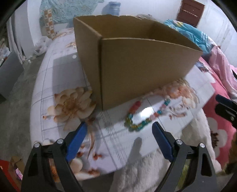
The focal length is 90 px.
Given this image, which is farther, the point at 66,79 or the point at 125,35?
the point at 125,35

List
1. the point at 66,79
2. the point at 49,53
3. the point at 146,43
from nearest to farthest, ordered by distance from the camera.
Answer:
the point at 146,43 → the point at 66,79 → the point at 49,53

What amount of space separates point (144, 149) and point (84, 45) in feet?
0.55

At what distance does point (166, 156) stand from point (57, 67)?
0.884 ft

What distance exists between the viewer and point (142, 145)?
0.12 meters

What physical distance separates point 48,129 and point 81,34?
15.3 cm

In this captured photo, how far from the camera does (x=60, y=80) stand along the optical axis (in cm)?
16.3

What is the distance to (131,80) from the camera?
0.349 feet

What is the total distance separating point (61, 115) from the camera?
126 millimetres

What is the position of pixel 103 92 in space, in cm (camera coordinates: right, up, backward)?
(-1.7, 0.8, -10.0)

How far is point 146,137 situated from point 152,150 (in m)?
0.02

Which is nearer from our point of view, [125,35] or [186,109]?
[186,109]

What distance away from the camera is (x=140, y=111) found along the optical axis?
0.15 meters

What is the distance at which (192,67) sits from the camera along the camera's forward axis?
0.631 ft

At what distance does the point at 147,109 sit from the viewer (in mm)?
157

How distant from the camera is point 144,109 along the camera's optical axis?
156mm

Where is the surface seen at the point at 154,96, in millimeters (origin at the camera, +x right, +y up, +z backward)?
(73, 7, -173)
